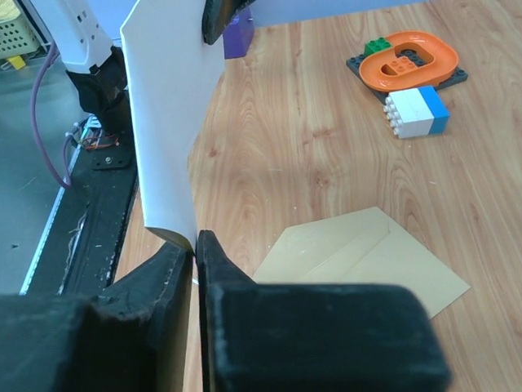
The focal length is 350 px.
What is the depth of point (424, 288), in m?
0.372
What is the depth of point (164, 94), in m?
0.124
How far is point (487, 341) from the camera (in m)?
0.334
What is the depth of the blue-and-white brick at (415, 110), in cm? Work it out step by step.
Actual span ≈ 6.9 cm
Edges: (412, 89), (420, 136)
Apparent span = √((420 − 412)² + (136 − 89)²) = 48 px
Distance from the camera = focal length × actual span ÷ apparent span = 350 × 6.9 ÷ 48 = 50.3 cm
